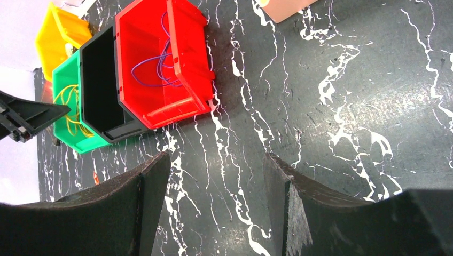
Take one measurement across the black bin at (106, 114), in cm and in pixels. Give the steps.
Real size ≈ 18.2 cm
Edges: (88, 41), (120, 139)
Apparent size = sqrt((120 - 88)^2 + (139 - 41)^2) = 103 px
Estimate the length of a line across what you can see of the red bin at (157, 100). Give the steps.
Real size ≈ 13.4 cm
Edges: (117, 65), (207, 61)
Apparent size = sqrt((207 - 117)^2 + (65 - 61)^2) = 90 px
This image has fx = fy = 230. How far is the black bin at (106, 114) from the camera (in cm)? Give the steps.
Depth = focal length * real size / apparent size = 230 * 18.2 / 103 = 40.6 cm
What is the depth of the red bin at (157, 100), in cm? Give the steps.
Depth = focal length * real size / apparent size = 230 * 13.4 / 90 = 34.2 cm
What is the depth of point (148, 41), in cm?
38.8
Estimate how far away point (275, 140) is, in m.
0.28
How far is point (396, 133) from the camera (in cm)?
21.4
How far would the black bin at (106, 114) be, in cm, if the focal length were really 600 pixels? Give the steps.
Depth = focal length * real size / apparent size = 600 * 18.2 / 103 = 106.0 cm
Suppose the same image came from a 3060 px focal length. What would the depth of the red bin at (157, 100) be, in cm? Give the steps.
Depth = focal length * real size / apparent size = 3060 * 13.4 / 90 = 455.6 cm
